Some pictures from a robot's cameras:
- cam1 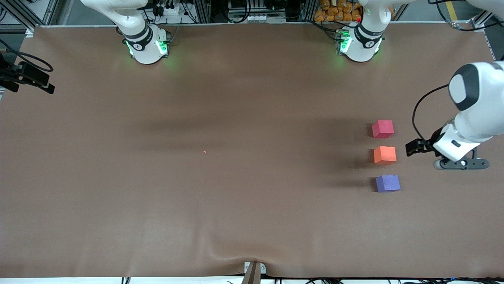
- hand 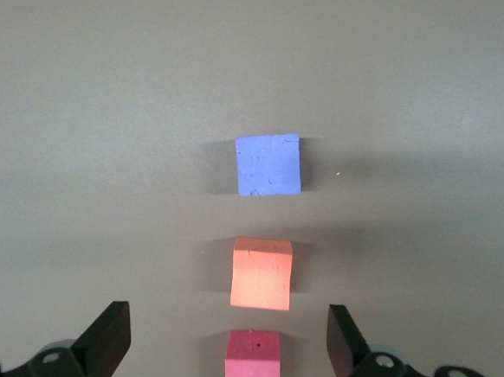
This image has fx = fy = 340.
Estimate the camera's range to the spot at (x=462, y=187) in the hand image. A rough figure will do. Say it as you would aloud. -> fifteen inches
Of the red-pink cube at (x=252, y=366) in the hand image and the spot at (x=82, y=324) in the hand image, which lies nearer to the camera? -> the red-pink cube at (x=252, y=366) in the hand image
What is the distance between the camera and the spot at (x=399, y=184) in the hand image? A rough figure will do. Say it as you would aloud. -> fifteen inches
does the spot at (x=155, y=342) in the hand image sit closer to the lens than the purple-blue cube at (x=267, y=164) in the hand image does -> no
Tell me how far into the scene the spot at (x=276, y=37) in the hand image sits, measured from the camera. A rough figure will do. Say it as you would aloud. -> fifteen inches
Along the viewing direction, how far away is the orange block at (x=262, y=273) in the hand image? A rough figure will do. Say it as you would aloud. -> fourteen inches
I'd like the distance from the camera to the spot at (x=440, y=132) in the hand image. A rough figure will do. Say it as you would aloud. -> fifteen inches
